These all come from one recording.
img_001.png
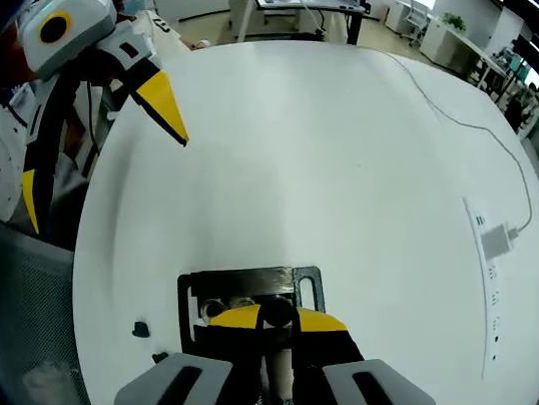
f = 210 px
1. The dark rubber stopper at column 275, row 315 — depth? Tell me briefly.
Maybe 11.6 cm.
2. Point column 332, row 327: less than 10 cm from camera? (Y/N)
Y.
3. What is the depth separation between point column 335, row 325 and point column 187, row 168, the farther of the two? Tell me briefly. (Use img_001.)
16.6 cm behind.
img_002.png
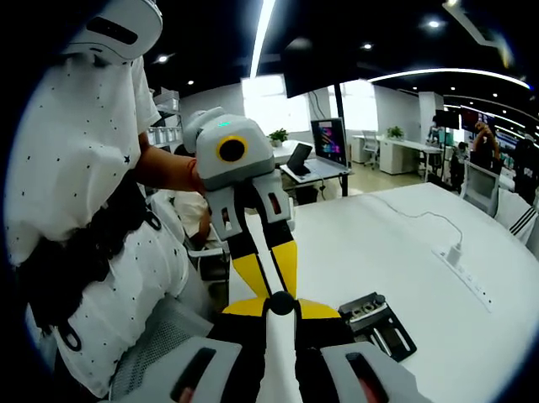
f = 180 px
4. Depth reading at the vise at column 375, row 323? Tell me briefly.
22.4 cm, roughly.
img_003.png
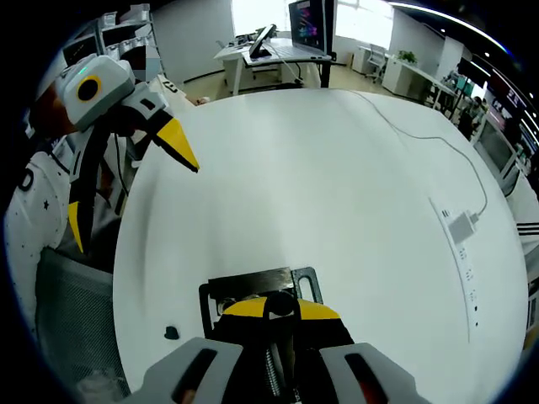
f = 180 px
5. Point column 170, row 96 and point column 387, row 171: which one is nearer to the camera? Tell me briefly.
Going with point column 387, row 171.
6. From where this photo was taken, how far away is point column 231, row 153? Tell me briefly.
Around 30.3 cm.
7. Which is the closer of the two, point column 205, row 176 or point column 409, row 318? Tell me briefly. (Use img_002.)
Point column 205, row 176 is closer to the camera.
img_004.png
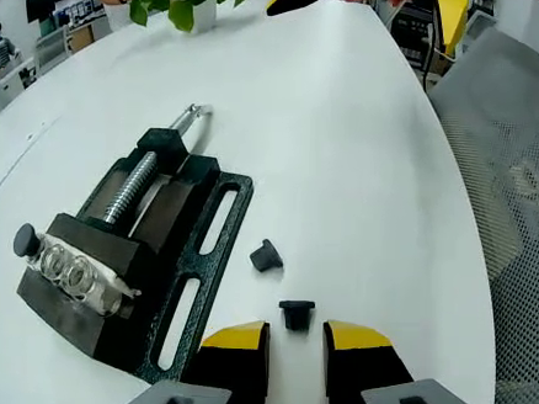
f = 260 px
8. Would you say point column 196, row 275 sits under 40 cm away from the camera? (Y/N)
Y.
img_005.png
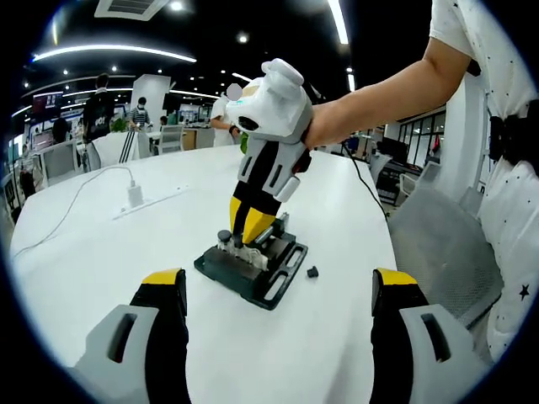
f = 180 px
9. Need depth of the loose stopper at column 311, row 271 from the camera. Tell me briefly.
About 25.2 cm from the camera.
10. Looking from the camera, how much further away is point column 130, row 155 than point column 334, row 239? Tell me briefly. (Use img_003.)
About 34.7 cm further away.
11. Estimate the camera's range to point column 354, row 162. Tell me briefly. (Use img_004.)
It's 21.2 cm away.
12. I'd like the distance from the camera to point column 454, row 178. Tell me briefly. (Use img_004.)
Approximately 20.0 cm.
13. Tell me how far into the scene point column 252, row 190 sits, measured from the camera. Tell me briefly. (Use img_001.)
Approximately 23.2 cm.
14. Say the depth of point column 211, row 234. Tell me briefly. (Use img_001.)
The camera is 21.1 cm from point column 211, row 234.
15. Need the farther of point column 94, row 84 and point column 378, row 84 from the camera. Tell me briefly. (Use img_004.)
Point column 94, row 84, it's more distant.
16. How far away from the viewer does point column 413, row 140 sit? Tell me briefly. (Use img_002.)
It's about 436.7 cm away.
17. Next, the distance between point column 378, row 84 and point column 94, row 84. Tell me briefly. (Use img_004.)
Around 52.0 cm.
